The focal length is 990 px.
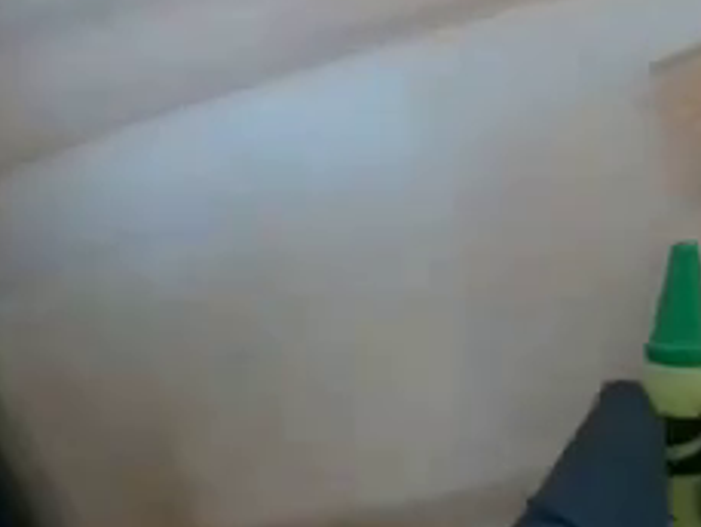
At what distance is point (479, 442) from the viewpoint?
108mm

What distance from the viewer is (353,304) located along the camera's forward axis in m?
0.108

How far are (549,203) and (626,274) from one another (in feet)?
0.035

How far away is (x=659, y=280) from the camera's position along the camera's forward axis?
9.8 cm

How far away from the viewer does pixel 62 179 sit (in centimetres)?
11.3

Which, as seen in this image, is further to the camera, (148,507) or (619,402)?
(148,507)

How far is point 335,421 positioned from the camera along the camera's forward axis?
4.39 inches

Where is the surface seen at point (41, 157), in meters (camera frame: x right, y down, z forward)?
(-0.031, -0.011, 0.113)

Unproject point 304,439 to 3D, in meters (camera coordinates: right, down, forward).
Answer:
(-0.004, 0.019, 0.113)

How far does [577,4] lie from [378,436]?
5.0 cm

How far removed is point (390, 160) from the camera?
103 millimetres

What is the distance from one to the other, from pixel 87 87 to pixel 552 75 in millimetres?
47

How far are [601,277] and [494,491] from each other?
1.06 inches

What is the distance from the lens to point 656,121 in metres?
0.095

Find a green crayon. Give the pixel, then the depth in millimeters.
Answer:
(684, 332), 95 millimeters

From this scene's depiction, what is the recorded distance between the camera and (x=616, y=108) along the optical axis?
0.096m

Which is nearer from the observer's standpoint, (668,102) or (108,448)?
(668,102)
